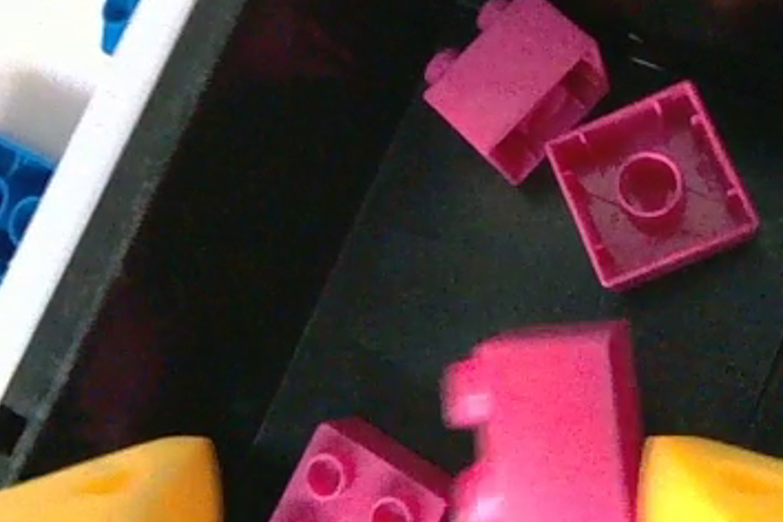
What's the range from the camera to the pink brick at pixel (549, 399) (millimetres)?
around 129 mm
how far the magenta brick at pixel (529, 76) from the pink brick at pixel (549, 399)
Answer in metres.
around 0.068 m
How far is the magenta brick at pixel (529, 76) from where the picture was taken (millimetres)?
around 173 mm
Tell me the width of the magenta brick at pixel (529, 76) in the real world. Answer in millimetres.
around 31 mm
